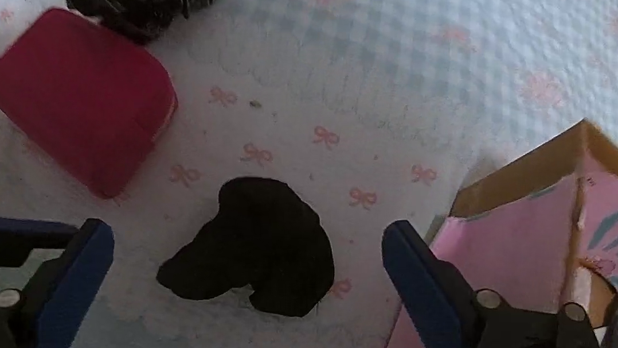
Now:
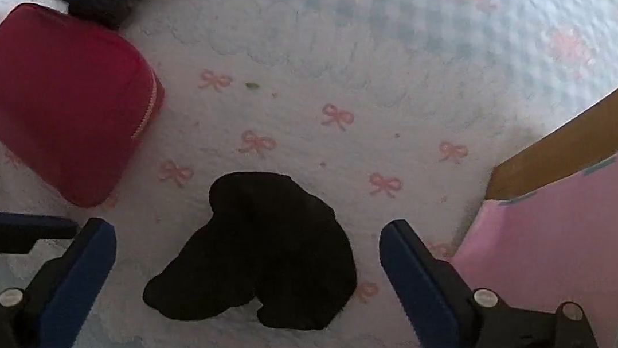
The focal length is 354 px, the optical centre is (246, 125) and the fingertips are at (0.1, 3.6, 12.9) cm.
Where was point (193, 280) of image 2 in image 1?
[198, 274]
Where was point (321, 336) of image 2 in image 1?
[301, 324]
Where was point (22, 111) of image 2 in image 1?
[45, 106]
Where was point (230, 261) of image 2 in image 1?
[231, 251]
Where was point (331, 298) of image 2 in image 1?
[315, 292]
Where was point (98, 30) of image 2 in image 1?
[124, 42]
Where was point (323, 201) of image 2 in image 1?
[311, 208]
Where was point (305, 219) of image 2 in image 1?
[298, 220]
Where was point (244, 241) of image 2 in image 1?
[244, 236]
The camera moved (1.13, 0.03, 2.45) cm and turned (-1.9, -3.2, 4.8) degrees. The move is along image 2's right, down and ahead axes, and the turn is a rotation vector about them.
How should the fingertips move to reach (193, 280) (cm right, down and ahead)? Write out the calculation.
In image 1: (198, 274)
Lens distortion: noticeable, but triangulation still works here
Corrected for the turn = (198, 274) rotated by (1.9, 3.2, -4.8) degrees = (230, 262)
Shift in x = 230 − 193 = 37 px
Pixels from centre = 230 − 246 = -16 px
Depth = (focal length × move right − pixels from centre × move ahead) ÷ shift = (354 × 1.13 − (-16) × 2.45) ÷ 37 = (400.02 − (-39.2)) ÷ 37 = 439.22 ÷ 37 = 11.9 cm
Right of the camera ≈ -1.9 cm
Down from the camera ≈ 5.6 cm
From the fingertips = (right, down, depth) − fingertips = (-1.9, 5.6, 11.9) − (0.1, 3.6, 12.9) = (-2.0, 2.0, -1.0) cm
Between the fingers? maybe
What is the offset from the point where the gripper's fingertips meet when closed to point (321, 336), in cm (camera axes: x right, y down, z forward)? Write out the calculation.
In image 1: (301, 324)
Lens distortion: too large to triangulate
Estimated depth ≈ 12.1 cm
Right of the camera ≈ 3.0 cm
Down from the camera ≈ 8.4 cm
From the fingertips = (right, down, depth) − fingertips = (3.0, 8.4, 12.1) − (0.1, 3.6, 12.9) = (2.9, 4.8, -0.8) cm
Between the fingers? no
